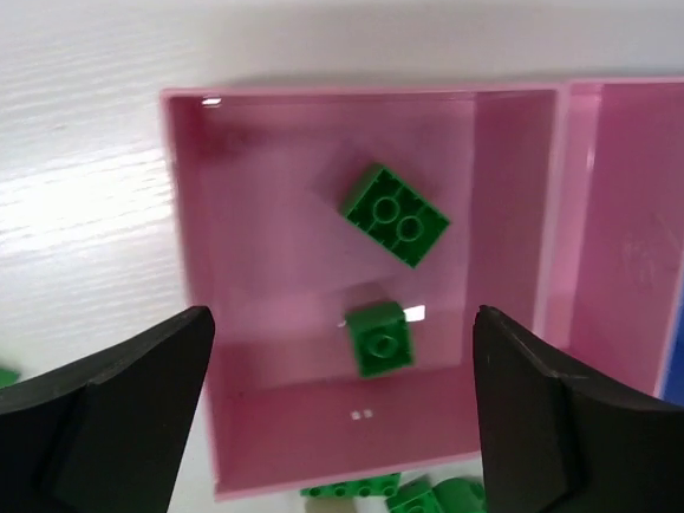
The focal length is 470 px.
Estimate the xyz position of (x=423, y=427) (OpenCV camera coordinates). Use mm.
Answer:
(42, 87, 234)

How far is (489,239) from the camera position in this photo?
24.1cm

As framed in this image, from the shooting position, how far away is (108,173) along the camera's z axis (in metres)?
0.222

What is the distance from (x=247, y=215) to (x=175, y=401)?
0.426 ft

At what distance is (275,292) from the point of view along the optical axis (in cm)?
25.1

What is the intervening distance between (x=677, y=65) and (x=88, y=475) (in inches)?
13.04

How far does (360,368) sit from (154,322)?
113 mm

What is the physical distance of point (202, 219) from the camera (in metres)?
0.223

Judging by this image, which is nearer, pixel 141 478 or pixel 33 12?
pixel 141 478

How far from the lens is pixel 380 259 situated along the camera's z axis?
0.257m

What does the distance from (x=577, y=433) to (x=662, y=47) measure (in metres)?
0.274

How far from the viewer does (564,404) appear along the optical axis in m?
0.077

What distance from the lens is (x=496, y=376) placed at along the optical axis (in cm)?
11.6

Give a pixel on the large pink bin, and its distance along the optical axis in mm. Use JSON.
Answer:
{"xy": [264, 417], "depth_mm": 246}

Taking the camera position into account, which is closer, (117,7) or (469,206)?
(117,7)

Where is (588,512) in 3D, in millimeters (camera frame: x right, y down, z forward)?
(37, 39, 68)

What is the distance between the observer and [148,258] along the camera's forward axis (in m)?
0.236

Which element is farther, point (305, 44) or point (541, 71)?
point (541, 71)
